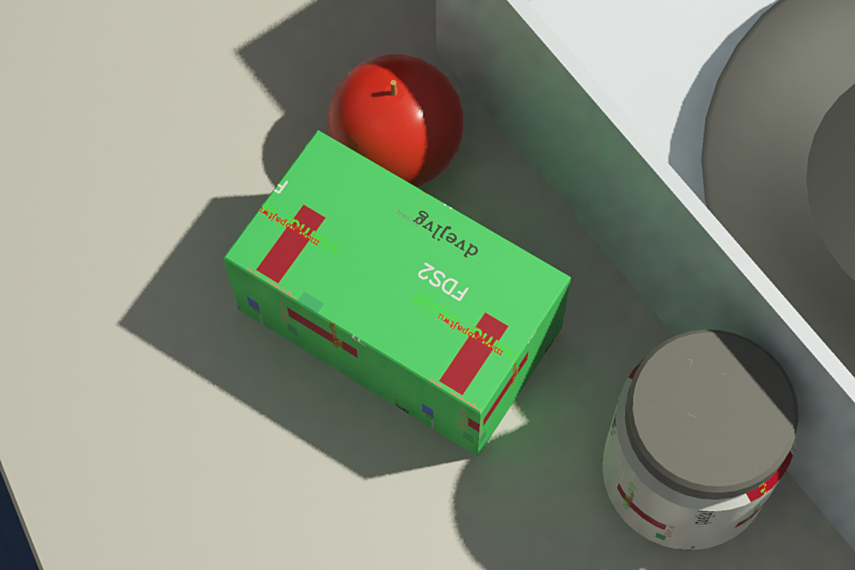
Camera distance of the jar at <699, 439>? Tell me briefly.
I'd say 717 millimetres.

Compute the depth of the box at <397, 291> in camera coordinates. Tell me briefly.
Looks like 773 millimetres.

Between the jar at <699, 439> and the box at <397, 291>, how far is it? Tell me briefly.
Roughly 146 millimetres.

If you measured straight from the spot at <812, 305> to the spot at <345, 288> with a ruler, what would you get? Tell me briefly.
Close to 218 millimetres.

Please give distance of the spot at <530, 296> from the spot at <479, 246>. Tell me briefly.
approx 32 millimetres

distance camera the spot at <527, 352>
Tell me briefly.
Looks like 778 millimetres.

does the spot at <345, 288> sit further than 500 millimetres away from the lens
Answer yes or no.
Yes

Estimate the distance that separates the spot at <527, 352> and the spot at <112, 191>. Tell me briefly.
226 millimetres or so.

